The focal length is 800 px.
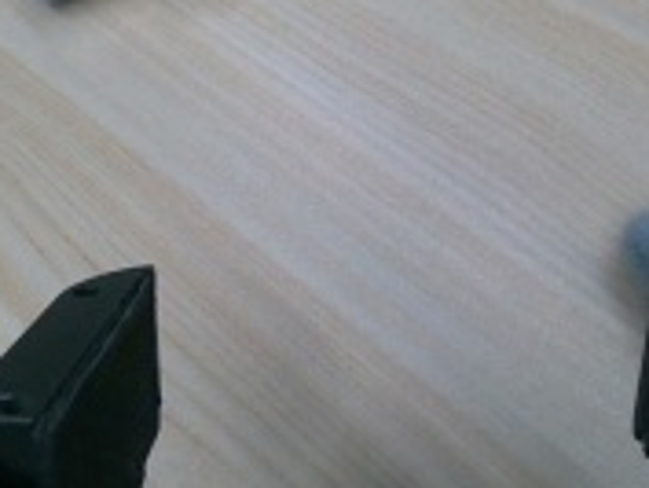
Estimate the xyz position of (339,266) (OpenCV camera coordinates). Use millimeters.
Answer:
(3, 4, 149)

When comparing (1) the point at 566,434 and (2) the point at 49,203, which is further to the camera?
(2) the point at 49,203

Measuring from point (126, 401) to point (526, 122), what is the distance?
0.103m

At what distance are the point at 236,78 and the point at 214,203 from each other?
0.099ft

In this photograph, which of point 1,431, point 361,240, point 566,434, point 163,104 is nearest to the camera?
point 1,431

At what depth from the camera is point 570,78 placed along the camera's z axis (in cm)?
16.0

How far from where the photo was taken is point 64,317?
3.20 inches

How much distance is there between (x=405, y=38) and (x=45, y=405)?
12.6 centimetres

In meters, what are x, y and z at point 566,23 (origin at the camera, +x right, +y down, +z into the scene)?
(0.050, -0.046, 0.166)

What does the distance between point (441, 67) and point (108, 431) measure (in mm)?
113

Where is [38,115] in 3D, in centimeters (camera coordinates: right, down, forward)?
(-6.2, -2.8, 17.4)

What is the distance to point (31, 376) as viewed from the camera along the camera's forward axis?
7.0 centimetres

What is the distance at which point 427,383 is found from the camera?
13.7 cm

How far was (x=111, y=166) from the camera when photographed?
16.5 centimetres

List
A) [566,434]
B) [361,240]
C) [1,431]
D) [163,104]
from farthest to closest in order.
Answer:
1. [163,104]
2. [361,240]
3. [566,434]
4. [1,431]

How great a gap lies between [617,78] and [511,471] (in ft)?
0.265

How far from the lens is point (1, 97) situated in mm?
177

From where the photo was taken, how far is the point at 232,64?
17.3cm

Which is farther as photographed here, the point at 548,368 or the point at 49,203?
the point at 49,203

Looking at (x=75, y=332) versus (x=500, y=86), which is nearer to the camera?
(x=75, y=332)

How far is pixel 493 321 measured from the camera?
140 mm

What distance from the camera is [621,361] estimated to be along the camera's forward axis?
5.27 inches

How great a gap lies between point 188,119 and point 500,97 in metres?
0.064
